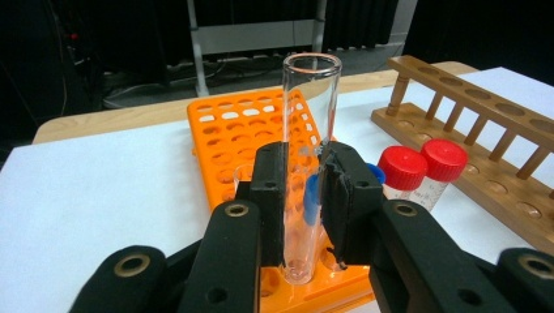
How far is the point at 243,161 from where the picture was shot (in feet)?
0.775

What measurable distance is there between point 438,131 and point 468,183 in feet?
0.291

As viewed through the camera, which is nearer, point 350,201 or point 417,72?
point 350,201

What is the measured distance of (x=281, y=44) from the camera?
176.3cm

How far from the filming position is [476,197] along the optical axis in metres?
0.271

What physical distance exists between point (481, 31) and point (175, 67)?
184.9 cm

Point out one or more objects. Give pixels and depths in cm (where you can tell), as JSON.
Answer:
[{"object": "clear glass tube", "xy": [307, 131]}, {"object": "orange rack", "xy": [241, 131], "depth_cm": 27.2}]

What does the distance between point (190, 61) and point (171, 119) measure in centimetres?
188.5

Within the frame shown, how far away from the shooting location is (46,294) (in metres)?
0.194

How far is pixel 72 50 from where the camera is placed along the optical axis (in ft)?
4.972

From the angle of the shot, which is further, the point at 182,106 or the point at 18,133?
the point at 18,133

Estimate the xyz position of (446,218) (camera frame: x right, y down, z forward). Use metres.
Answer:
(0.154, 0.056, 0.257)

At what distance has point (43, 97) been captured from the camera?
1144 mm

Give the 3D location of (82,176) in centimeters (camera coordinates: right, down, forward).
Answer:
(-19.5, 2.0, 28.3)

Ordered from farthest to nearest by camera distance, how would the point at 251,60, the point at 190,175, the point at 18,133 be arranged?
the point at 251,60
the point at 18,133
the point at 190,175

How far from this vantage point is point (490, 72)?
537mm

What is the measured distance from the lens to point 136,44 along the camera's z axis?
60.27 inches

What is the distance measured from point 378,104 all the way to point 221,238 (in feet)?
1.332
